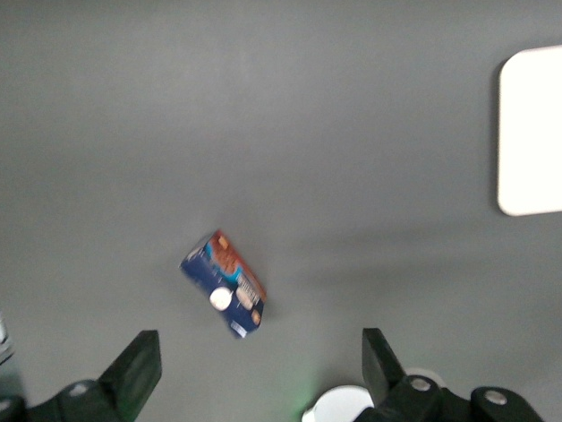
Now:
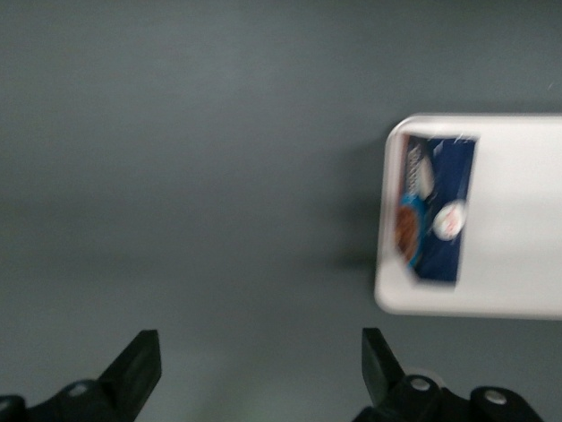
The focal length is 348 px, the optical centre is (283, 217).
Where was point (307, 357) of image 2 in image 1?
[479, 243]
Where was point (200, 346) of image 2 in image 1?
[379, 231]
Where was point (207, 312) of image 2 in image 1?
[391, 197]
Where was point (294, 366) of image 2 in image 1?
[465, 251]
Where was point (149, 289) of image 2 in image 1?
[341, 175]
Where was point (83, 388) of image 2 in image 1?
on the gripper
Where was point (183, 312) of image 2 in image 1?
[369, 197]
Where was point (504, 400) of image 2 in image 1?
on the gripper
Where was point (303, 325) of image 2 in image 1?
[481, 210]
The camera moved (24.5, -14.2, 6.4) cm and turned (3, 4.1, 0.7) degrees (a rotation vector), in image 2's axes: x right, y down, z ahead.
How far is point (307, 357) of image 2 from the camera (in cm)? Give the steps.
Match in image 1: (479, 243)
Lens distortion: small
Without the rotation = (479, 243) rotated by (-3, -4.1, -0.7) degrees = (449, 258)
Parallax in x = 449 - 307 = 142 px
Pixels from centre = 449 - 283 = 166 px
Depth = (focal length · move right - pixels from centre · move ahead) / parallax = (348 · 24.5 - 166 · 6.4) / 142 = (8526 - 1062.4) / 142 = 7463.6 / 142 = 52.6 cm
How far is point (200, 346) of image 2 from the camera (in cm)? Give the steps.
Match in image 1: (379, 231)
Lens distortion: small
Without the rotation = (379, 231) rotated by (-3, -4.1, -0.7) degrees = (353, 248)
Parallax in x = 353 - 200 = 153 px
Pixels from centre = 353 - 283 = 70 px
Depth = (focal length · move right - pixels from centre · move ahead) / parallax = (348 · 24.5 - 70 · 6.4) / 153 = (8526 - 448) / 153 = 8078 / 153 = 52.8 cm
